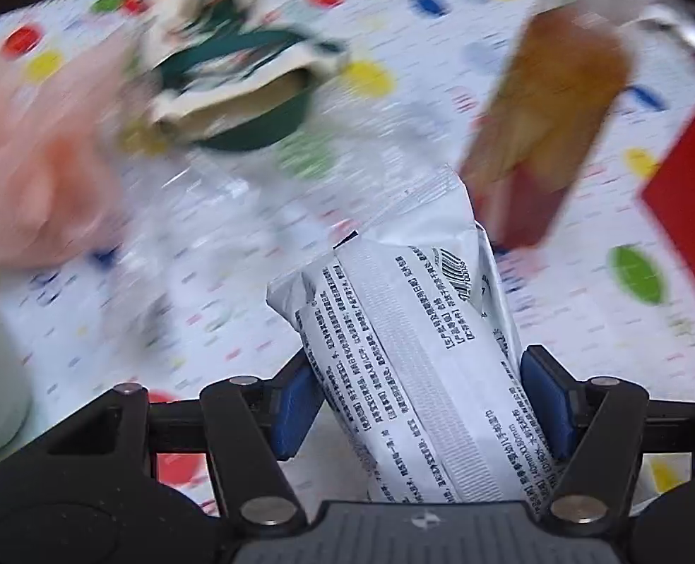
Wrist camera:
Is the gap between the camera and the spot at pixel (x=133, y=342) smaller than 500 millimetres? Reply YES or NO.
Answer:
YES
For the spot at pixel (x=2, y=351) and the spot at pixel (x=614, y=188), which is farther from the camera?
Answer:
the spot at pixel (x=614, y=188)
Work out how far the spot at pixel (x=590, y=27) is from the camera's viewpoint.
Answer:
195 millimetres
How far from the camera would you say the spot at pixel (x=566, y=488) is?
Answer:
62 millimetres
